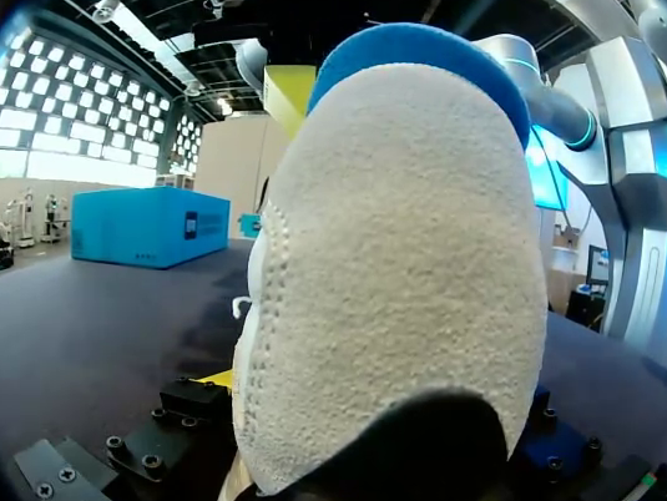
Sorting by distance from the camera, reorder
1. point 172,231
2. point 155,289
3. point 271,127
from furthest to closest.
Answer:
point 271,127
point 172,231
point 155,289

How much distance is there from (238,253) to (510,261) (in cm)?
66.3

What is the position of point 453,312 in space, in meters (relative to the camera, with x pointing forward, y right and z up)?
(0.040, 0.020, -0.010)

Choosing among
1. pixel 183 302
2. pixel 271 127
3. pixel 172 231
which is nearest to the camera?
pixel 183 302

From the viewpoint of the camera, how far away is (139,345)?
14.9cm

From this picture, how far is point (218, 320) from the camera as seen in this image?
22.4 cm

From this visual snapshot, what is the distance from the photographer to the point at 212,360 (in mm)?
156

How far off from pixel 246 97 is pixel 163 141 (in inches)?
83.36

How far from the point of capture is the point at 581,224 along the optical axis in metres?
2.04

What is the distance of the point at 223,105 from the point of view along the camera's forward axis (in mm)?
5162

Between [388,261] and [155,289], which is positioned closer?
[388,261]

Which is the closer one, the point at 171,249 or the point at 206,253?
the point at 171,249

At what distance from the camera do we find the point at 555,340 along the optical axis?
0.663 feet

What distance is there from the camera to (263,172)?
7.789 ft

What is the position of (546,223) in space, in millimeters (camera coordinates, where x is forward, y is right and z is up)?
(2107, 2228, 327)

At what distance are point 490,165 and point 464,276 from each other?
0.081 ft

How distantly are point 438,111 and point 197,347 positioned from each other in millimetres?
201

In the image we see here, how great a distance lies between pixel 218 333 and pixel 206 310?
0.06m

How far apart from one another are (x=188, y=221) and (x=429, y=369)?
0.54 metres

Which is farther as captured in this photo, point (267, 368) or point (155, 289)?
point (155, 289)

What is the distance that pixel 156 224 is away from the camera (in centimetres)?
37.8

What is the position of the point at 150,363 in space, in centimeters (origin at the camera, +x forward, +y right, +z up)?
(13.2, -12.4, -7.1)

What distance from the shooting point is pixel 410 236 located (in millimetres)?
43
